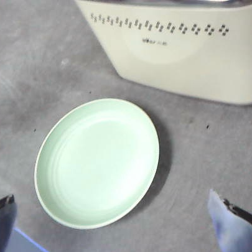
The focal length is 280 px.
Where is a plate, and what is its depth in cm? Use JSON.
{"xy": [97, 163], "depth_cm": 42.4}
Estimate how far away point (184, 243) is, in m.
0.335
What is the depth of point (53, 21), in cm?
62.7
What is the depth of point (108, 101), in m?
0.441
